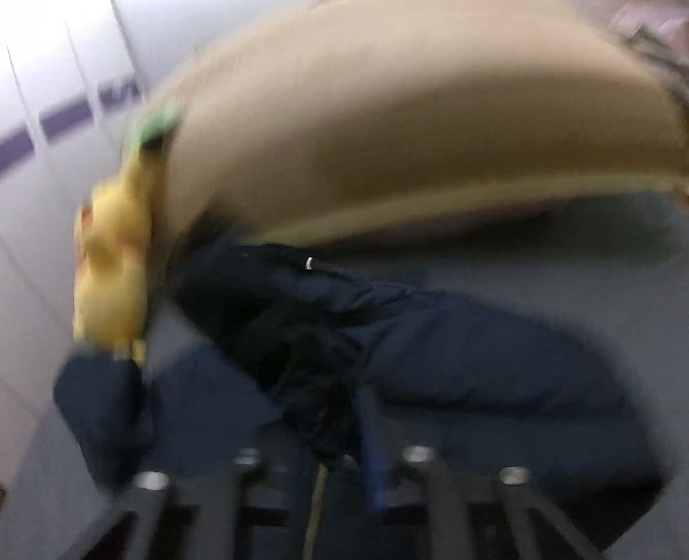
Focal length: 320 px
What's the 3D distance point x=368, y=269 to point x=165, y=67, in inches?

71.6in

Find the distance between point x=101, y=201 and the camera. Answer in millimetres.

441mm

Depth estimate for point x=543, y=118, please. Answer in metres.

0.298m

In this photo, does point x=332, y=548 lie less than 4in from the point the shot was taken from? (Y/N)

N

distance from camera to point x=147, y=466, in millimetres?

266mm

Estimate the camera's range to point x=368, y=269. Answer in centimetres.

49.9cm

